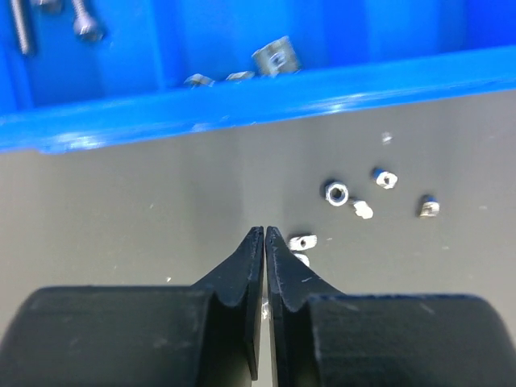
(1) For moving the short screw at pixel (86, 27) to the small round nut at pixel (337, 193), state the direction in the image: up or down.
Solution: down
(2) To bring the small round nut to the short screw, is the motion to the right or to the left in the image?
Solution: left
